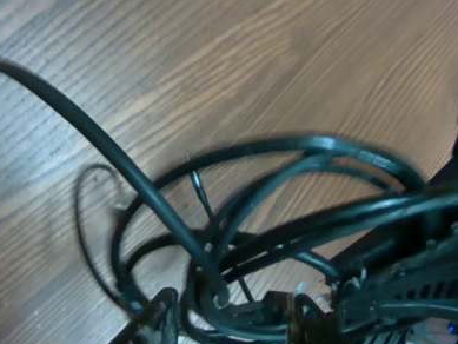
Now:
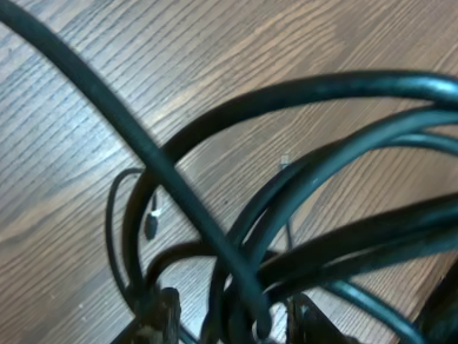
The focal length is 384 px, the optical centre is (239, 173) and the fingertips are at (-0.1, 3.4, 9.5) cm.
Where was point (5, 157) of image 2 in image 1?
out of view
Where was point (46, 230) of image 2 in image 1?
[0, 234]
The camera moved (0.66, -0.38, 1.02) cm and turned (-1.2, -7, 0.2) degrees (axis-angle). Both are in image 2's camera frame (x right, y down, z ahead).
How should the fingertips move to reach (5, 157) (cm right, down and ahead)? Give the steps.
Match in image 1: out of view, so can't triangulate
Depth ≈ 28.7 cm
Right of the camera ≈ -17.7 cm
Down from the camera ≈ -1.3 cm
From the fingertips = (right, down, depth) − fingertips = (-17.7, -1.3, 28.7) − (-0.1, 3.4, 9.5) = (-17.6, -4.7, 19.2) cm
Would the fingertips close on that exact spot? no
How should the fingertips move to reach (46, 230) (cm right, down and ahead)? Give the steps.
Match in image 1: (0, 234)
Lens distortion: small, but the shift is too small to rely on once the turn is undone
Depth ≈ 29.7 cm
Right of the camera = (x − centre x) × depth / focal length = (46 − 239) × 29.7 / 384 = -14.9 cm
Down from the camera = (y − centre y) × depth / focal length = (230 − 173) × 29.7 / 384 = 4.4 cm
From the fingertips = (right, down, depth) − fingertips = (-14.9, 4.4, 29.7) − (-0.1, 3.4, 9.5) = (-14.8, 1.0, 20.2) cm
Would the fingertips close on that exact spot? no
